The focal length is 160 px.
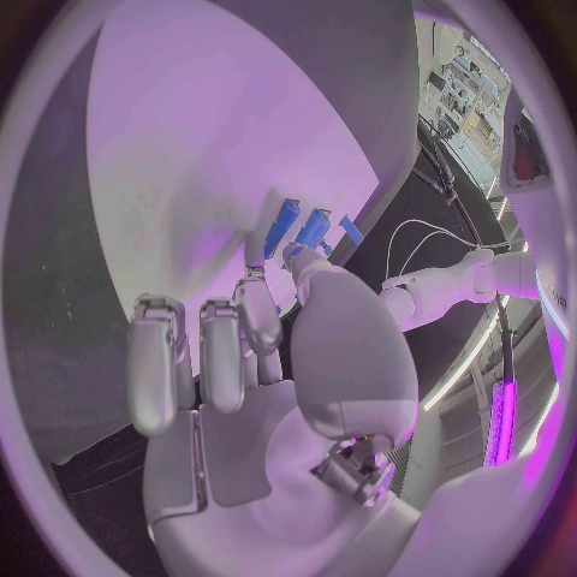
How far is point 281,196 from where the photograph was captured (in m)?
0.125

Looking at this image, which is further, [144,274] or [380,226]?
[380,226]

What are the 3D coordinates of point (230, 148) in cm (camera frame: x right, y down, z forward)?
(-2.8, -5.9, 7.1)

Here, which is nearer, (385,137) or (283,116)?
(283,116)

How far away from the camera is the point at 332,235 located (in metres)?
0.270

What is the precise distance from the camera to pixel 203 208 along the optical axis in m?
0.085

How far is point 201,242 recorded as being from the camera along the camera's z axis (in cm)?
10.0

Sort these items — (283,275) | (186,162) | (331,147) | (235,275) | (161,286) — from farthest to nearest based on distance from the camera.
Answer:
(283,275) → (235,275) → (331,147) → (161,286) → (186,162)

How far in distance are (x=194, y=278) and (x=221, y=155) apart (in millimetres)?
77

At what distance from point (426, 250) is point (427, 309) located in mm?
391

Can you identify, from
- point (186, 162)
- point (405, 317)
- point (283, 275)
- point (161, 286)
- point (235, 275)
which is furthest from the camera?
point (405, 317)

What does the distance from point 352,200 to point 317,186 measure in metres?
0.121

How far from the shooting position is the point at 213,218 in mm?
94

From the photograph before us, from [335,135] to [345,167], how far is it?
0.052 metres

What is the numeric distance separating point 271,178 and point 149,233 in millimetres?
83

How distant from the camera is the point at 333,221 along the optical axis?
0.783ft

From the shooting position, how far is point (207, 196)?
8.1cm

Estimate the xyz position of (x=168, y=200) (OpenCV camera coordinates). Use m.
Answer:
(-0.058, -0.036, 0.066)

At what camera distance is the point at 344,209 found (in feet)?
0.788

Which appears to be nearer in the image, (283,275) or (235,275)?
(235,275)

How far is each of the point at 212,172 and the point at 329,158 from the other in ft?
0.363

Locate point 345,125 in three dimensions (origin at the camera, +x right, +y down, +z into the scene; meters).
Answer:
(0.057, -0.117, 0.112)

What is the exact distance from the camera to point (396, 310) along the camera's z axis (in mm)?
307
